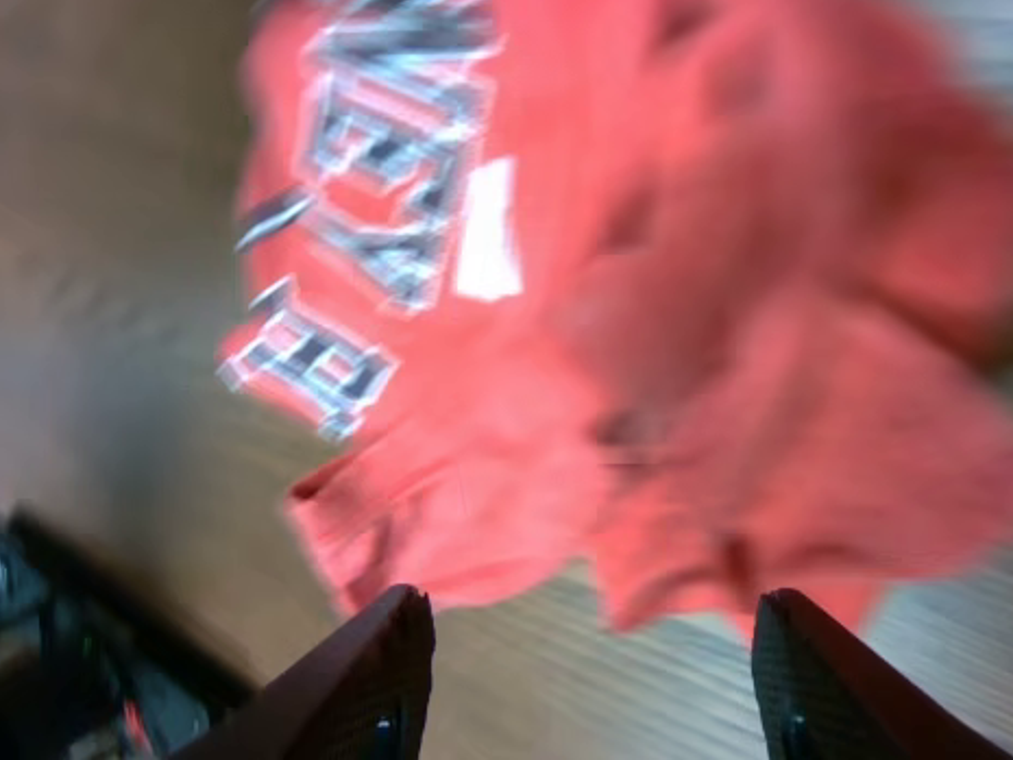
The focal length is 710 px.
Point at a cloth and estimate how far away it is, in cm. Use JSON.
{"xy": [637, 205], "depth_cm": 17.1}
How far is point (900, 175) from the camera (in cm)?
17.6
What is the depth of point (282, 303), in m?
0.205
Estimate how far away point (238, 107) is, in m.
0.288
